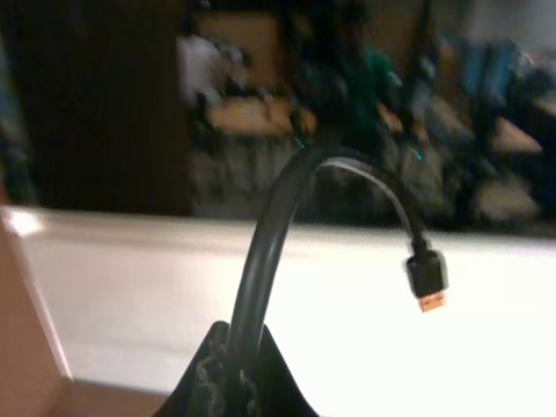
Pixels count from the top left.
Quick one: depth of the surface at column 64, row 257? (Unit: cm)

Close to 63.1 cm.

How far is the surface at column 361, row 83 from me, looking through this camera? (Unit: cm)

About 213.2 cm.

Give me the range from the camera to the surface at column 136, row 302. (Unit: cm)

Somewhere near 65.7 cm.

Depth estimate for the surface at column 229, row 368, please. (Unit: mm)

About 69 mm from the camera.

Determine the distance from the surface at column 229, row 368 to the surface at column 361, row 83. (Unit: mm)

That's roughly 2235 mm.

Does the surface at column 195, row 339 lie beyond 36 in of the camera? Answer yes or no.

No.

